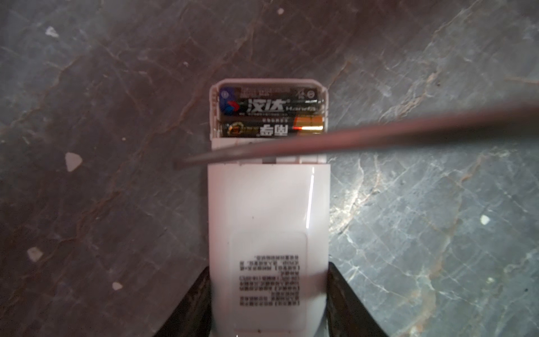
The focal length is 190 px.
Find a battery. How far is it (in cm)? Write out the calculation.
Location: (242, 101)
Endpoints: (219, 101), (323, 101)
Apparent span = 323 - 219 = 104 px
Real span ≈ 4.6 cm
Depth = focal length · real span / apparent span = 190 · 4.6 / 104 = 8.4 cm
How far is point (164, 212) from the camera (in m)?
0.097
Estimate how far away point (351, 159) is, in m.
0.098
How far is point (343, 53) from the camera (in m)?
0.097
